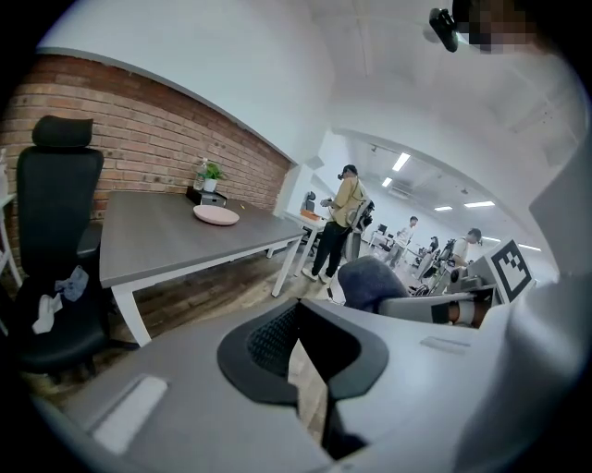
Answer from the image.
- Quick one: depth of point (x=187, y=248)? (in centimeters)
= 38.3
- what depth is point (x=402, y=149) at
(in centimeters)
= 138.6
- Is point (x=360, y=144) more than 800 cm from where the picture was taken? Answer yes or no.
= no
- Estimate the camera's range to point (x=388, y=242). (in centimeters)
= 502.4
